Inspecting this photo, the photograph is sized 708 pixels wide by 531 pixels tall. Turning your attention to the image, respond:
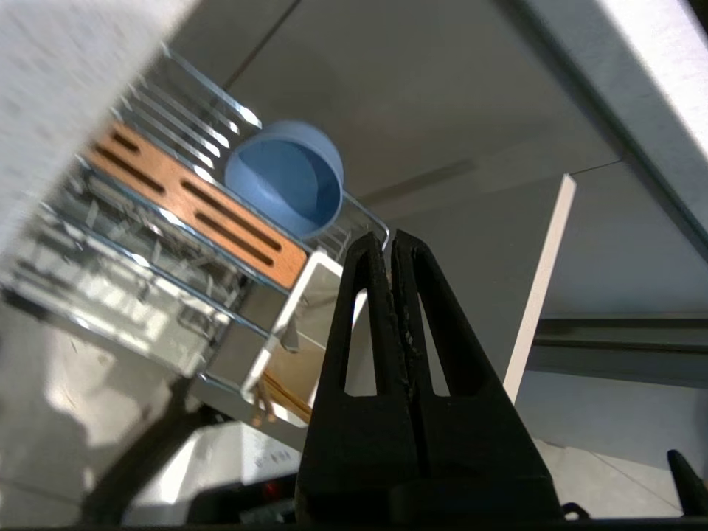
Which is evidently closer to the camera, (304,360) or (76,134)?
(76,134)

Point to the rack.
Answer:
[122,273]

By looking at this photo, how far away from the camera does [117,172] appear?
0.403 metres

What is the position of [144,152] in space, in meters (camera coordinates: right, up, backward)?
(-0.180, 0.097, -0.410)

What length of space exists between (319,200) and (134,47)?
1.041 feet

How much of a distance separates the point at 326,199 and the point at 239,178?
90 millimetres

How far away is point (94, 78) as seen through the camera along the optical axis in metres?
0.154

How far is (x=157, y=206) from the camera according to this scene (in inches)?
16.24

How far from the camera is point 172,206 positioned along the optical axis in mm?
422

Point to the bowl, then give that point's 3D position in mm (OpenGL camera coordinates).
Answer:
(283, 181), at (-72, 85, -488)

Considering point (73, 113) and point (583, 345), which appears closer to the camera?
point (73, 113)

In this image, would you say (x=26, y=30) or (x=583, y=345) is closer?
(x=26, y=30)

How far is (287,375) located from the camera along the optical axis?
481 mm

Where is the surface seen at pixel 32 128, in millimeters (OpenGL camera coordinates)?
(-96, 41, -142)

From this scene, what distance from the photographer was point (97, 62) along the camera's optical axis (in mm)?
154

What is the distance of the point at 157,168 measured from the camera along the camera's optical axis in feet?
1.356

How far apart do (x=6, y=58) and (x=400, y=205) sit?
19.99 inches

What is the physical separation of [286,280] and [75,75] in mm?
319

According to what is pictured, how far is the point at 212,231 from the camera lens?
435mm
